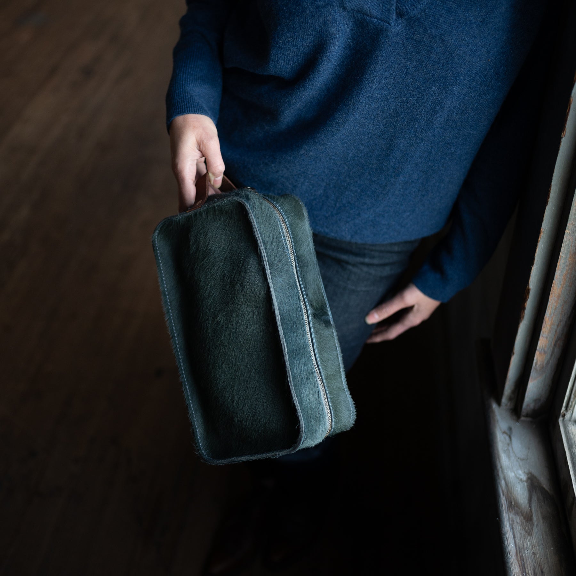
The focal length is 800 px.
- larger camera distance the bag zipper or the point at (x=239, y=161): point at (x=239, y=161)
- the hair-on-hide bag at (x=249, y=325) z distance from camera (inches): 29.3
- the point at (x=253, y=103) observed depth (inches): 34.7
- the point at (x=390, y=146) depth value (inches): 32.7
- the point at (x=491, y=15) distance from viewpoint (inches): 29.6
